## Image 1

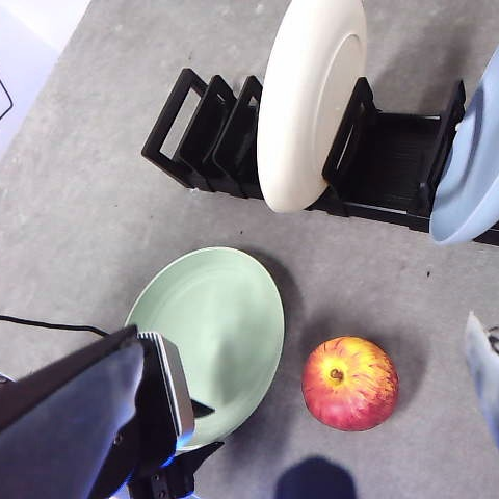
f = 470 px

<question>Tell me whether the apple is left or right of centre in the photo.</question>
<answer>right</answer>
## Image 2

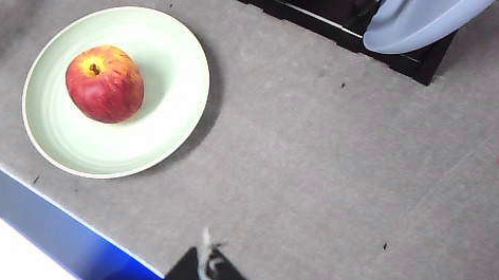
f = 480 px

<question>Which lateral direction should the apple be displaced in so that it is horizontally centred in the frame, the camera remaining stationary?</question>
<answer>right</answer>
